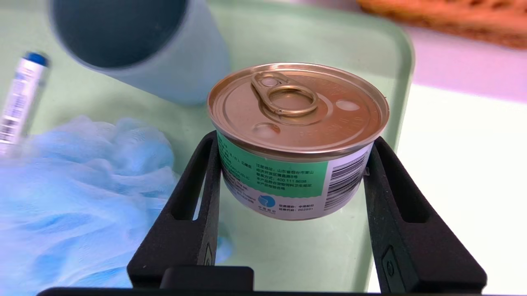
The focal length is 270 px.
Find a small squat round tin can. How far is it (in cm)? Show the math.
Pixel: (299, 113)
Endpoints: (219, 150), (383, 129)
Span in the image = √((383 − 219)² + (150 − 129)²) = 165 px
True span ≈ 6.1 cm
Distance from the camera = focal length × true span / span in the image = 270 × 6.1 / 165 = 10.0 cm
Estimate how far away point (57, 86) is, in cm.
23.9
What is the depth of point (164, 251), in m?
0.073
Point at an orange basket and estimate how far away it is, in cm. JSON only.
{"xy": [489, 21], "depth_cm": 17.7}
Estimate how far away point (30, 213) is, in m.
0.127
